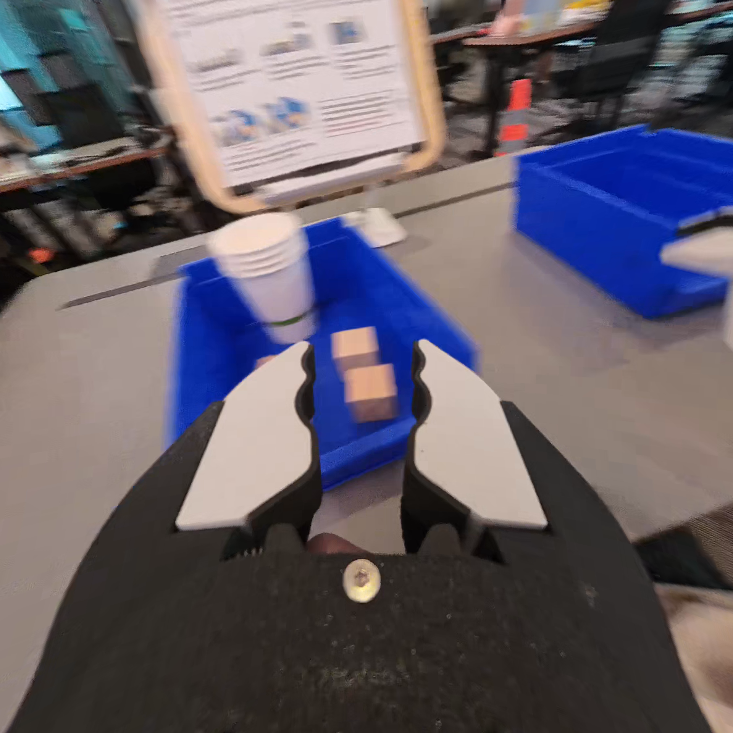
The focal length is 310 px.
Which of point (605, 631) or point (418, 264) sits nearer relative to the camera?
point (605, 631)

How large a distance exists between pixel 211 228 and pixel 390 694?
2392 mm

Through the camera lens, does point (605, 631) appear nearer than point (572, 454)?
Yes

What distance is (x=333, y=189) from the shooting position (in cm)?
43.3

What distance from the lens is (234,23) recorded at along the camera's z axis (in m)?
0.366

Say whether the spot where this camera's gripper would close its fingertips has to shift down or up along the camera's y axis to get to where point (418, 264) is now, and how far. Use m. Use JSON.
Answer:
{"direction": "up", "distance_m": 0.151}

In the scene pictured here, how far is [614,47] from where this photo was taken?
202.9 cm

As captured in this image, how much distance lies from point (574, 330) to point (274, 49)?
49.5 cm

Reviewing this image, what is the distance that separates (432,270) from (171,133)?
2.320 m

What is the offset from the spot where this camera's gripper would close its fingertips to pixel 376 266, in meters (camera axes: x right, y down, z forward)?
(0.013, -0.098, 0.188)

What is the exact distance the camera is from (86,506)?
0.943ft

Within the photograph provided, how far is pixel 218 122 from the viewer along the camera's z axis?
1.276 ft

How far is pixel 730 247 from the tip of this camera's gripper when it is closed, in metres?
0.187

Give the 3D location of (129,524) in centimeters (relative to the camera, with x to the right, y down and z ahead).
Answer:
(-4.7, 3.1, 6.0)

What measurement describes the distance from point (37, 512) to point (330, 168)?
0.503m

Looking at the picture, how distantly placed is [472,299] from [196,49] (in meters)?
0.451

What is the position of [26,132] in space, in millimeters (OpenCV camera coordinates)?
(-2630, -1809, 2379)

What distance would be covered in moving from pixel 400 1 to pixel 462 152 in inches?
126.05

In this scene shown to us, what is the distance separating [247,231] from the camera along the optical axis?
321 millimetres

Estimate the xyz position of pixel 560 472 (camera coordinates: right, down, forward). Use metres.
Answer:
(0.045, 0.024, 0.071)

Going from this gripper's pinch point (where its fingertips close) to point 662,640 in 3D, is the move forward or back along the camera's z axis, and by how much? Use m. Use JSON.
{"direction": "back", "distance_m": 0.097}

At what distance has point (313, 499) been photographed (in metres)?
0.075

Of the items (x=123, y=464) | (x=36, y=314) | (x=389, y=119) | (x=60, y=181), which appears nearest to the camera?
(x=123, y=464)

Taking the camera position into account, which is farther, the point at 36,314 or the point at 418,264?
the point at 36,314

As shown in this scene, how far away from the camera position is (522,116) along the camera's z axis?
5.024 ft

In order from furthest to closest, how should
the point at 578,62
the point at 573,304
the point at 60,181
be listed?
the point at 578,62
the point at 60,181
the point at 573,304

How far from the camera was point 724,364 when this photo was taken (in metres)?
0.292
